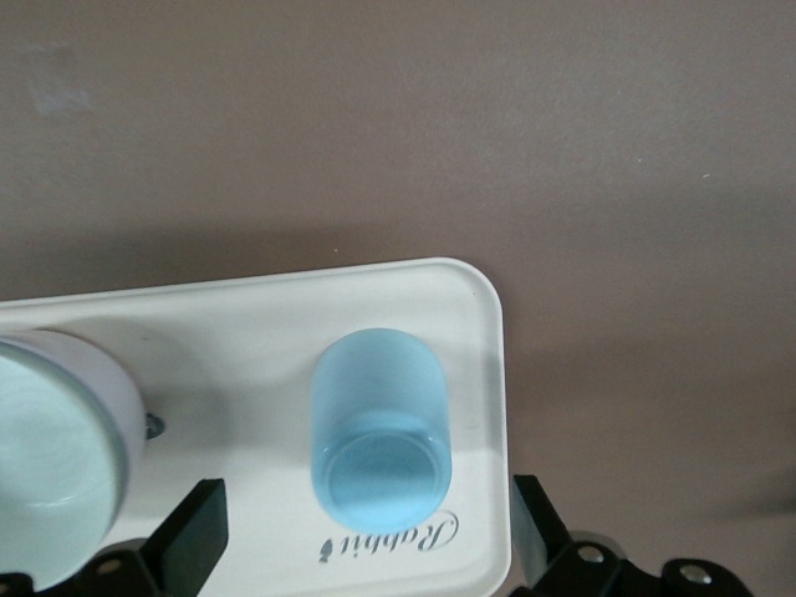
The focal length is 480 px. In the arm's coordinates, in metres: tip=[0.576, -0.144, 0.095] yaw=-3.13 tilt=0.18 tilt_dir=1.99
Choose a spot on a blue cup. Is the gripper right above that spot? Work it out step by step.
Blue cup: at (379, 391)
Spot straight below the gripper: (370, 456)
Error right in the image ≈ 0.005 m
Error up in the image ≈ 0.015 m
Image right, in the arm's axes = (cos(yaw), sin(yaw)) = (cos(-3.13), sin(-3.13)) = (-1.000, -0.012)
Image up, in the arm's axes = (-sin(yaw), cos(yaw)) = (0.012, -1.000)
Move = error right * image right + error up * image up = 0.005 * (-1.000, -0.012) + 0.015 * (0.012, -1.000) = (-0.005, -0.015) m
New position = tip + move = (0.576, -0.144) + (-0.005, -0.015) = (0.571, -0.159) m
Distance to move = sqrt((-0.005)^2 + (-0.015)^2) = 0.016 m
Lined up (within 0.02 m)? 0.016 < 0.02, so yes
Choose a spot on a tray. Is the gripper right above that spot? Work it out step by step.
Tray: at (219, 355)
Spot straight below the gripper: (370, 456)
Error right in the image ≈ -0.079 m
Error up in the image ≈ 0.013 m
Image right, in the arm's axes = (cos(yaw), sin(yaw)) = (cos(-3.13), sin(-3.13)) = (-1.000, -0.012)
Image up, in the arm's axes = (-sin(yaw), cos(yaw)) = (0.012, -1.000)
Move = error right * image right + error up * image up = -0.079 * (-1.000, -0.012) + 0.013 * (0.012, -1.000) = (0.079, -0.012) m
New position = tip + move = (0.576, -0.144) + (0.079, -0.012) = (0.655, -0.156) m
Distance to move = sqrt(0.079^2 + (-0.012)^2) = 0.080 m
Lined up (within 0.02 m)? 0.080 >= 0.02, so no
